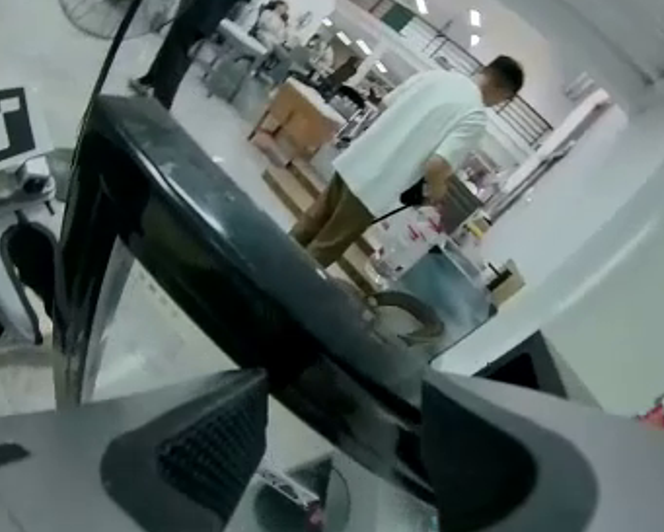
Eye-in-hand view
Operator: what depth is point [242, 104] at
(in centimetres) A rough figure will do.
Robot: 322 centimetres.
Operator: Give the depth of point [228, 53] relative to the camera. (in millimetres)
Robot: 3040 millimetres.
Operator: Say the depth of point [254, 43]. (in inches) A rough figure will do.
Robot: 117 inches.
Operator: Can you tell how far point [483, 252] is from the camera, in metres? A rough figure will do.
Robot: 2.89 metres.
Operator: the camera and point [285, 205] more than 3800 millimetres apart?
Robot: Nope.
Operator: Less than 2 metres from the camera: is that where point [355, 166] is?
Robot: Yep.
